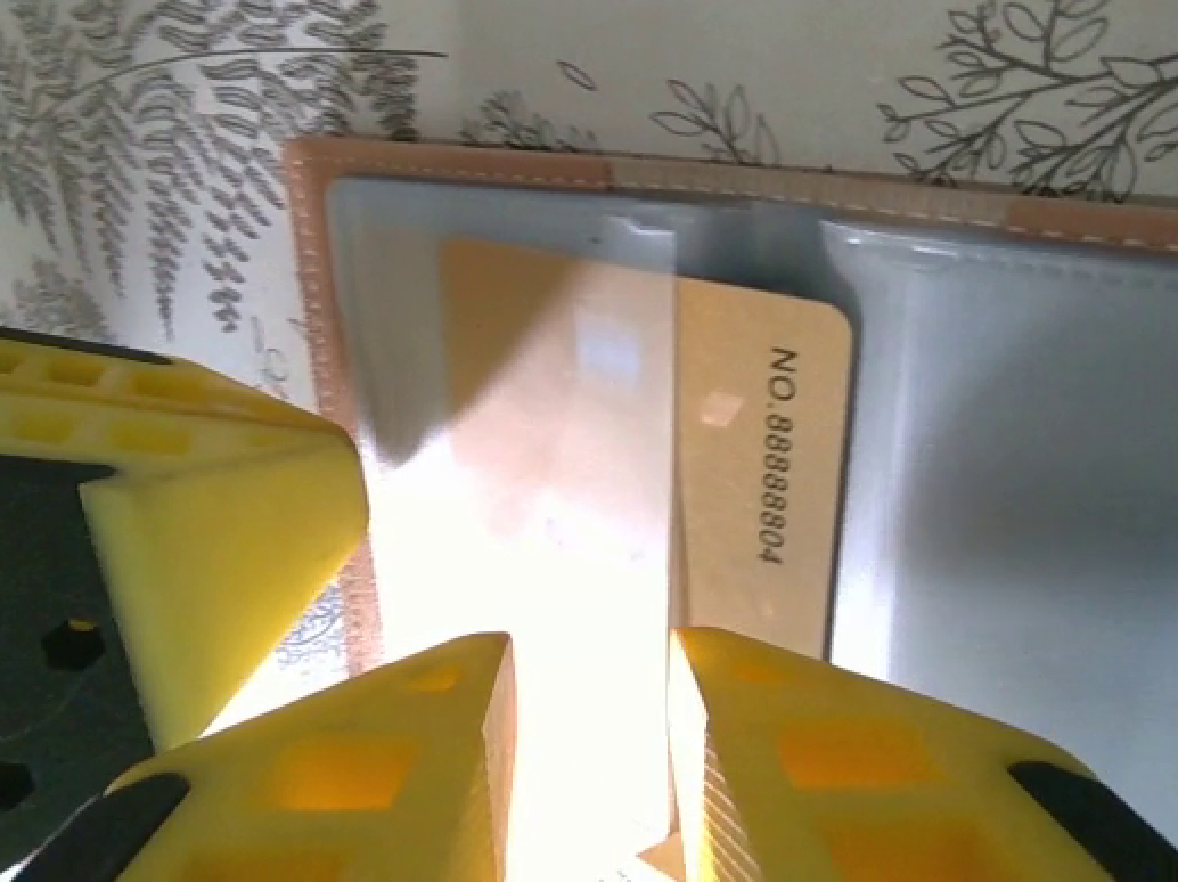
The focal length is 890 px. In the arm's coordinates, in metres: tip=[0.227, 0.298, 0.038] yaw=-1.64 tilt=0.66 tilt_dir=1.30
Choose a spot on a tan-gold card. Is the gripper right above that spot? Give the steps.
Tan-gold card: pixel (759, 450)
Going straight down, the gripper lands at: (699, 577)
Error right in the picture ≈ 0.008 m
Error up in the picture ≈ 0.020 m
Picture right, in the arm's axes = (cos(yaw), sin(yaw)) = (cos(-1.64), sin(-1.64)) = (-0.069, -0.998)
Picture up, in the arm's axes = (-sin(yaw), cos(yaw)) = (0.998, -0.069)
Move = error right × picture right + error up × picture up = 0.008 × (-0.069, -0.998) + 0.020 × (0.998, -0.069) = (0.019, -0.009) m
Goal = tip + move = (0.227, 0.298) + (0.019, -0.009) = (0.246, 0.289) m
Length of the move = √(0.019² + (-0.009)²) = 0.021 m
Lined up (within 0.02 m)? 0.021 ≥ 0.02, so no
